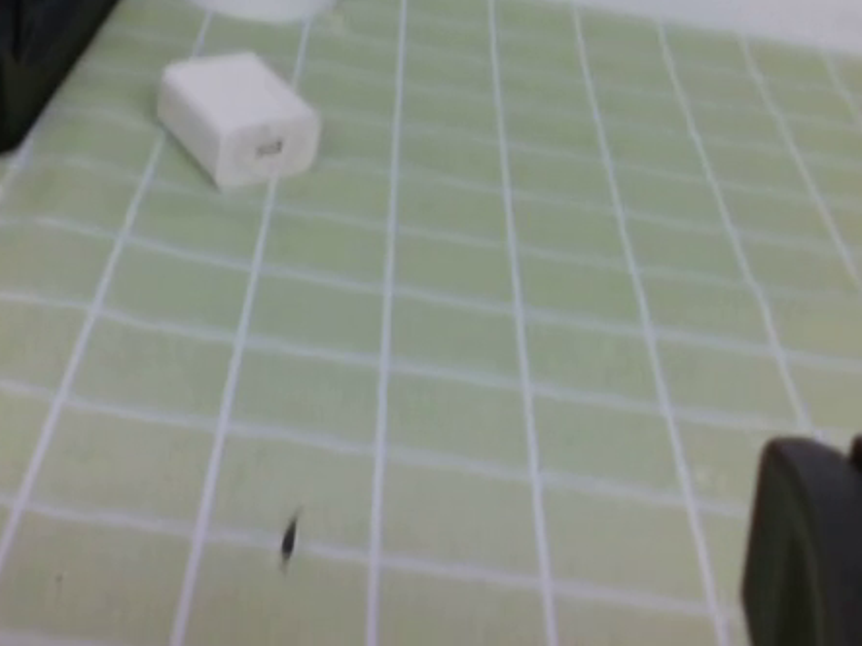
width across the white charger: 64 mm
